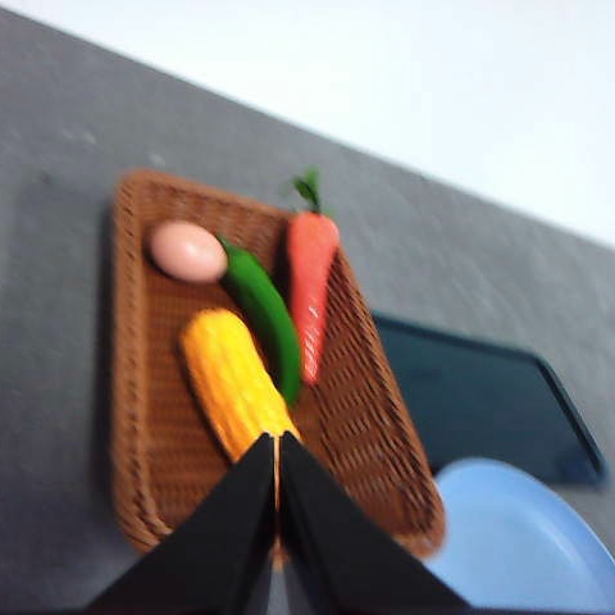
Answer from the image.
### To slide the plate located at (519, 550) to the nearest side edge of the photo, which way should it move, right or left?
Right.

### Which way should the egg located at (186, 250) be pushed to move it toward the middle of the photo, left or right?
Right.

